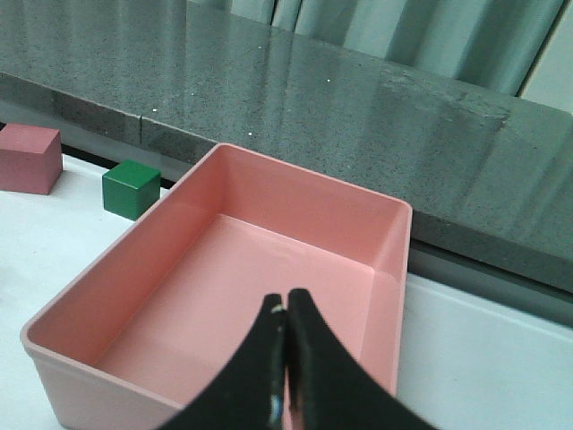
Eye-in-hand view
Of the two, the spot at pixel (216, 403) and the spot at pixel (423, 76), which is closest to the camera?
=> the spot at pixel (216, 403)
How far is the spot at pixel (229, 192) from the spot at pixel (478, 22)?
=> approx. 0.760 meters
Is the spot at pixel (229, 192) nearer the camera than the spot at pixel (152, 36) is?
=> yes
